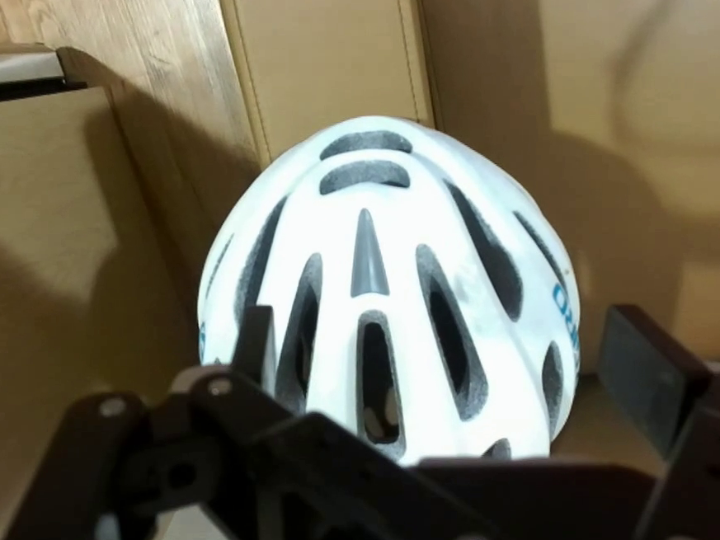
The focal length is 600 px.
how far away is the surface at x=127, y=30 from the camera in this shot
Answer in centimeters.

Looks like 100.3 centimeters.

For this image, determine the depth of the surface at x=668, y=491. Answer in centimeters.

The depth is 8.3 centimeters.

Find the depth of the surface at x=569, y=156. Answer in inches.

I'd estimate 22.2 inches.

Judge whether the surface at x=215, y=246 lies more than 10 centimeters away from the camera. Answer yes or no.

yes

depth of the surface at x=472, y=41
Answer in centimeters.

53.8 centimeters, roughly.

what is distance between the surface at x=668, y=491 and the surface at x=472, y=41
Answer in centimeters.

approx 51.3 centimeters

